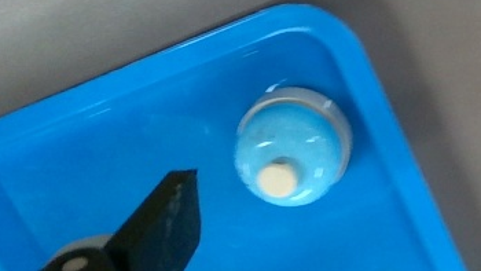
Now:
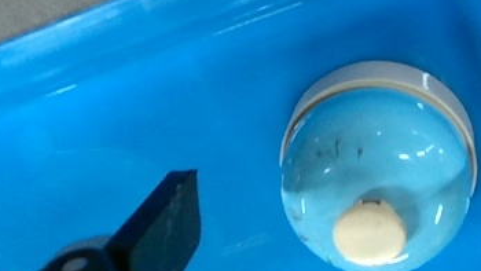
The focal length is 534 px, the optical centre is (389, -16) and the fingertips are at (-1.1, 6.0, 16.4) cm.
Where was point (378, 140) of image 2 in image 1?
[283, 131]
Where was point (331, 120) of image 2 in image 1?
[260, 120]
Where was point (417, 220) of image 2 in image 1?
[303, 174]
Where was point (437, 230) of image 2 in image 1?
[317, 180]
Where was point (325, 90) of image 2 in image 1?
[265, 101]
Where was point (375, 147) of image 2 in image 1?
[282, 135]
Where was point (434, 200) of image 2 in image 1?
[314, 164]
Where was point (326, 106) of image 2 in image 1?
[262, 111]
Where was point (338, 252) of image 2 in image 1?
[261, 189]
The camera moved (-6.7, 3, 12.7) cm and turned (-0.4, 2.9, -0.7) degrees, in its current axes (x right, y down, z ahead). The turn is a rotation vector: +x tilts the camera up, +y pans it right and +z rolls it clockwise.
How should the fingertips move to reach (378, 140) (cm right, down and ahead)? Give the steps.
Same point in image 1: (283, 131)
Lens distortion: small
With the camera's turn undone = (283, 131) rotated by (0.4, -2.9, 0.7) degrees = (253, 127)
Parallax in x = 253 − 378 = -125 px
Pixels from centre = 253 − 389 = -136 px
Depth = (focal length × move right − pixels from centre × move ahead) / parallax = (534 × (-6.7) − (-136) × 12.7) / (-125) = (-3577.8 − (-1727.2)) / (-125) = -1850.6 / (-125) = 14.8 cm
Right of the camera = (x − centre x) × depth / focal length = (378 − 389) × 14.8 / 534 = -0.3 cm
Down from the camera = (y − centre y) × depth / focal length = (140 − (-16)) × 14.8 / 534 = 4.3 cm
From the fingertips = (right, down, depth) − fingertips = (-0.3, 4.3, 14.8) − (-1.1, 6.0, 16.4) = (0.8, -1.7, -1.6) cm
Is that point where the fingertips would close? maybe
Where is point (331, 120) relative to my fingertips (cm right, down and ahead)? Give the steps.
Same point in image 1: (260, 120)
Lens distortion: small
With the camera's turn undone = (260, 120) rotated by (0.4, -2.9, 0.7) degrees = (230, 116)
Parallax in x = 230 − 331 = -101 px
Pixels from centre = 230 − 389 = -159 px
Depth = (focal length × move right − pixels from centre × move ahead) / parallax = (534 × (-6.7) − (-159) × 12.7) / (-101) = (-3577.8 − (-2019.3)) / (-101) = -1558.5 / (-101) = 15.4 cm
Right of the camera = (x − centre x) × depth / focal length = (331 − 389) × 15.4 / 534 = -1.7 cm
Down from the camera = (y − centre y) × depth / focal length = (120 − (-16)) × 15.4 / 534 = 3.9 cm
From the fingertips = (right, down, depth) − fingertips = (-1.7, 3.9, 15.4) − (-1.1, 6.0, 16.4) = (-0.6, -2.1, -1.0) cm
Is that point where the fingertips would close? no
